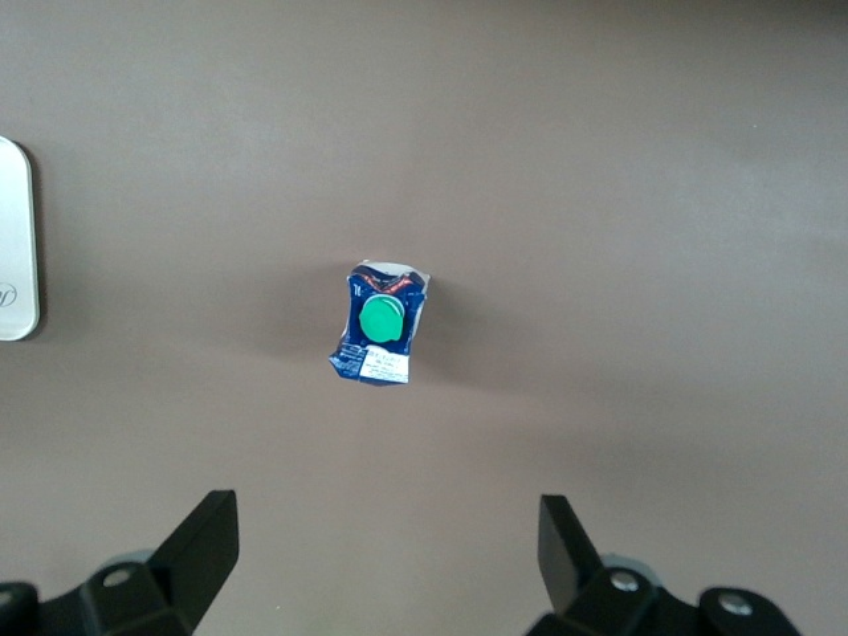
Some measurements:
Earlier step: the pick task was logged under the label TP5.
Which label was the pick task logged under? TP5
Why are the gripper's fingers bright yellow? They aren't yellow; they're black.
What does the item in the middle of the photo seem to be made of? It seems to be a carton made of coated paperboard.
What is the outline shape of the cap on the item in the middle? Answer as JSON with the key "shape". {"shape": "round"}
Calculate the gripper-frame translation, excluding approach, that aligns the gripper with the milk at (380, 325). Report lengths in m. Return JSON. Count right and up as positive. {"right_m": -0.020, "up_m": 0.032}
